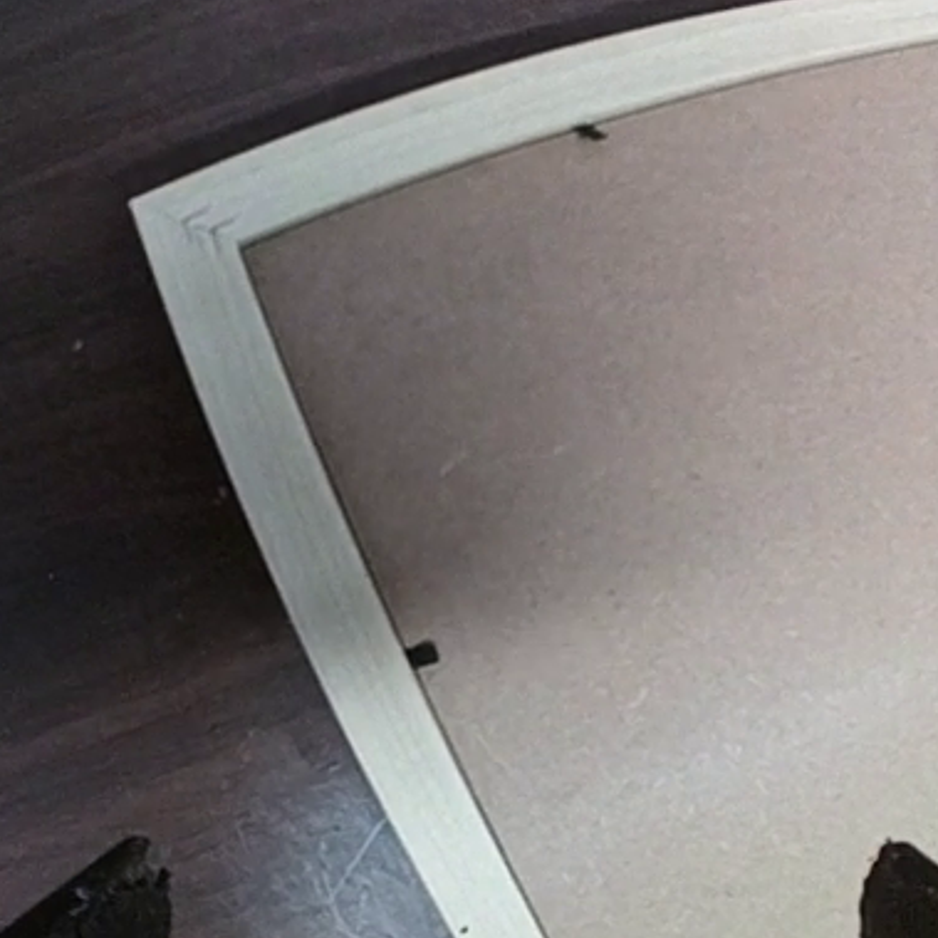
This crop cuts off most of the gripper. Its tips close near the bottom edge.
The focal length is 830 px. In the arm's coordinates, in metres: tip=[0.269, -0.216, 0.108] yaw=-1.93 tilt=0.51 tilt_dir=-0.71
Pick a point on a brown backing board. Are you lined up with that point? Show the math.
Brown backing board: at (798, 434)
Going straight down, the gripper lands at: (444, 738)
Gap right in the image: about 0.092 m
Gap up in the image: about 0.069 m
Image right, in the arm's axes = (cos(yaw), sin(yaw)) = (cos(-1.93), sin(-1.93)) = (-0.352, -0.936)
Image up, in the arm's axes = (-sin(yaw), cos(yaw)) = (0.936, -0.352)
Move = gap right * image right + gap up * image up = 0.092 * (-0.352, -0.936) + 0.069 * (0.936, -0.352) = (0.032, -0.110) m
Target = tip + move = (0.269, -0.216) + (0.032, -0.110) = (0.301, -0.326) m
Distance to move = sqrt(0.032^2 + (-0.110)^2) = 0.115 m
Lined up (within 0.02 m)? 0.115 >= 0.02, so no
